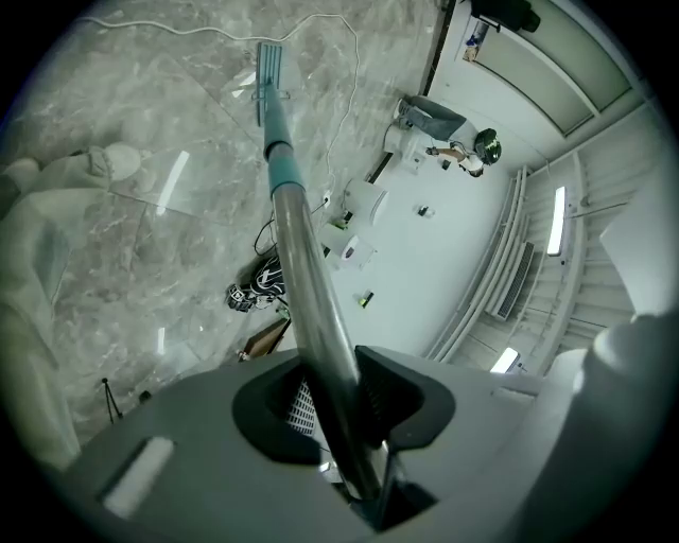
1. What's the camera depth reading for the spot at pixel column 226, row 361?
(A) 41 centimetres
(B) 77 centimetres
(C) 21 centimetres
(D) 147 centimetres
D
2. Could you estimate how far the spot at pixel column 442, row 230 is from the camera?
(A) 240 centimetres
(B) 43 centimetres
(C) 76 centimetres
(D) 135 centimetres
A
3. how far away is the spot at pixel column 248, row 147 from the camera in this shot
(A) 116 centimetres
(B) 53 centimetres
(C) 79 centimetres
B
